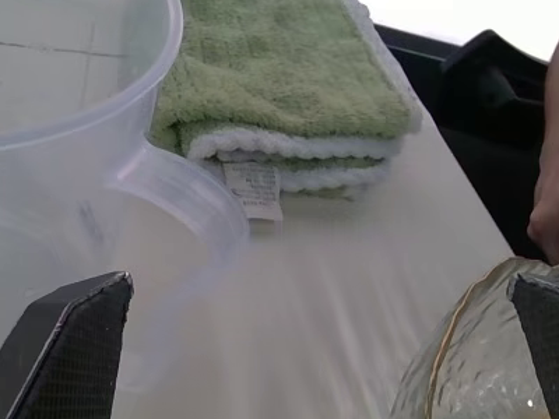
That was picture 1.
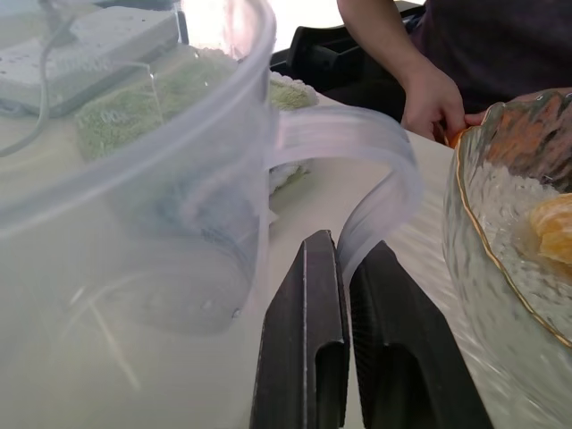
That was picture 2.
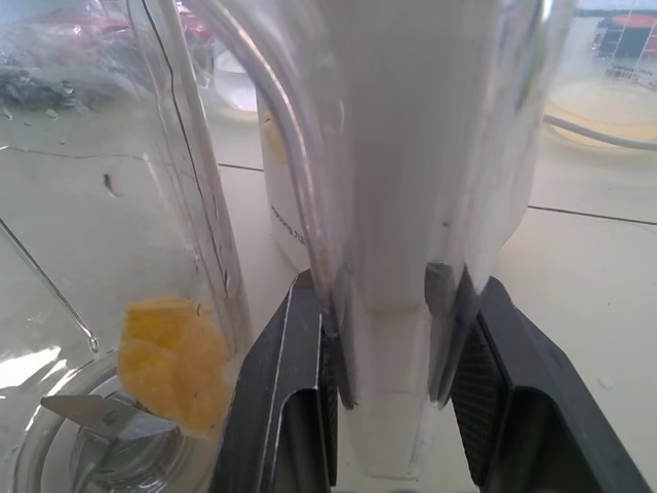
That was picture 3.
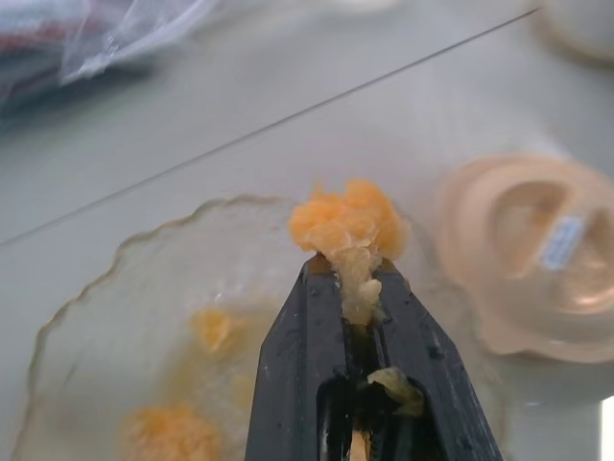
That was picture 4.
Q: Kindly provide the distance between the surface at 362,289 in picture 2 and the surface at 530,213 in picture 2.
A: 0.157 m
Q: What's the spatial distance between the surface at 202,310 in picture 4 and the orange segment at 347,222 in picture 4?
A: 0.134 m
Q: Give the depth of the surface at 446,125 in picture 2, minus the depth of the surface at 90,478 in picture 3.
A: 0.378 m
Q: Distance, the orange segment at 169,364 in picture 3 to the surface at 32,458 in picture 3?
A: 0.066 m
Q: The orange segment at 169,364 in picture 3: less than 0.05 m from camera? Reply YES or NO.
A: NO
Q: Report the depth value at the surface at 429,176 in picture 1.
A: 0.329 m
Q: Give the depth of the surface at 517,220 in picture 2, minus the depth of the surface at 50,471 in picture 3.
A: 0.053 m
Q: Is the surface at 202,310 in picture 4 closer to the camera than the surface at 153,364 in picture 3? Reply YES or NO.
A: NO
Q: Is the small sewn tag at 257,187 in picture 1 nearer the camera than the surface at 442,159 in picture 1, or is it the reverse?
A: the small sewn tag at 257,187 in picture 1
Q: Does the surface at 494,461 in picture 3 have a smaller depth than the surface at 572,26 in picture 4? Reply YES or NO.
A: YES
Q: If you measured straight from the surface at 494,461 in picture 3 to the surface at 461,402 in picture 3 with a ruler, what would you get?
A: 0.011 m
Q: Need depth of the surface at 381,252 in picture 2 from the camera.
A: 0.074 m
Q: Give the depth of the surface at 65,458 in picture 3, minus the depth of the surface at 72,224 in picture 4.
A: -0.103 m
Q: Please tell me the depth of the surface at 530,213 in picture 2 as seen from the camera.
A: 0.179 m
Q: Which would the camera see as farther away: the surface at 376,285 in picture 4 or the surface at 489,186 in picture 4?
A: the surface at 489,186 in picture 4
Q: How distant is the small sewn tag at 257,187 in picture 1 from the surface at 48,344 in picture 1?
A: 0.194 m
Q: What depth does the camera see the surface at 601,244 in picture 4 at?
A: 0.210 m
